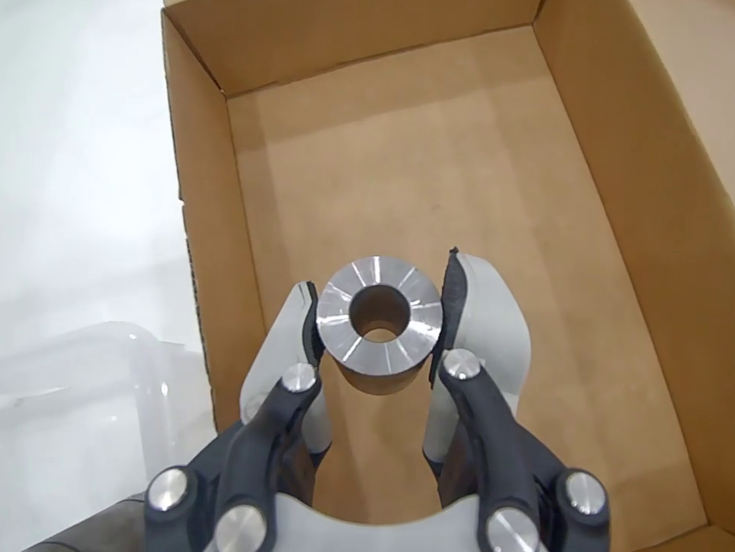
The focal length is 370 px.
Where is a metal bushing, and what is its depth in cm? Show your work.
Pixel: (336, 324)
Edge pixels: (341, 268), (420, 367)
Size in pixels = √((420 - 341)² + (367 - 268)²) = 127 px
Actual size ≈ 3.9 cm
Depth = focal length × actual size / size in pixels = 370 × 3.9 / 127 = 11.4 cm
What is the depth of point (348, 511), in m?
0.179
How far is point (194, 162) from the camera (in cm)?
16.3
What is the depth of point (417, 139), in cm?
21.1
